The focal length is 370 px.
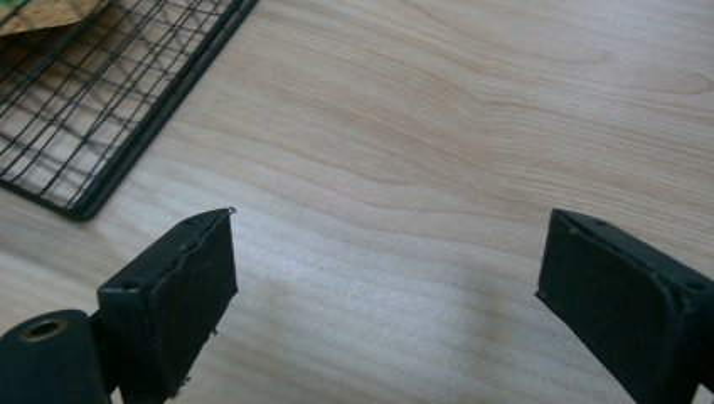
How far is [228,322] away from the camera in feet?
0.382

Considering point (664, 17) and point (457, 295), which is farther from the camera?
point (664, 17)

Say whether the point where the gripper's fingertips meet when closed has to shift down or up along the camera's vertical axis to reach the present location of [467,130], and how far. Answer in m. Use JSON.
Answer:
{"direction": "up", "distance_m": 0.035}

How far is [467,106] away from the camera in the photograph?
0.152 meters

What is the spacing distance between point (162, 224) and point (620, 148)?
178 millimetres

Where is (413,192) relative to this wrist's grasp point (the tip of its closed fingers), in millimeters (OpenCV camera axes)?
(12, -10, 23)

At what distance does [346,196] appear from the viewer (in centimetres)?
13.5

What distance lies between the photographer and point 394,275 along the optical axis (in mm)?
123

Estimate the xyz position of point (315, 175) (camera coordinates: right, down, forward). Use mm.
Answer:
(-15, -10, 138)

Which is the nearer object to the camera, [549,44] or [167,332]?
[167,332]

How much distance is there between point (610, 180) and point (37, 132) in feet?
0.738

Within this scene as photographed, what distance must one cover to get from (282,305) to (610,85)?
16.4 cm

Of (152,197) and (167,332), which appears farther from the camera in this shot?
(152,197)

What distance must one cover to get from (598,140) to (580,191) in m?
0.026

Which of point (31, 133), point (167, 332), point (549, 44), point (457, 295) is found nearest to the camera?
point (167, 332)

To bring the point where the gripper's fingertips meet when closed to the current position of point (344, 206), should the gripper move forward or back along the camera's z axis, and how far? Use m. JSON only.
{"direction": "forward", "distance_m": 0.021}

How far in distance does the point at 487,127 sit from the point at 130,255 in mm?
141

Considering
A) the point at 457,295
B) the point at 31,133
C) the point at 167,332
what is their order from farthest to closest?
1. the point at 31,133
2. the point at 457,295
3. the point at 167,332

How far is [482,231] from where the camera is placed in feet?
0.427

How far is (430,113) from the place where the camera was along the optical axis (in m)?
0.150

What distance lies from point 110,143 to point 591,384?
0.189 meters

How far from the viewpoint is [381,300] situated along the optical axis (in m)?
0.120

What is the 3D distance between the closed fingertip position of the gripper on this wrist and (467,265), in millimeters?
35

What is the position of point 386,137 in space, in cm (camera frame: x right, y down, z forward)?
(1.2, -2.6, 14.6)

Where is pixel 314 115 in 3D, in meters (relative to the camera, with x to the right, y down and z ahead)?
(-0.017, -0.035, 0.150)

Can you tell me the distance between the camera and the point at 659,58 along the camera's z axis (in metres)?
0.164

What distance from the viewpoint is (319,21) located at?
172 millimetres
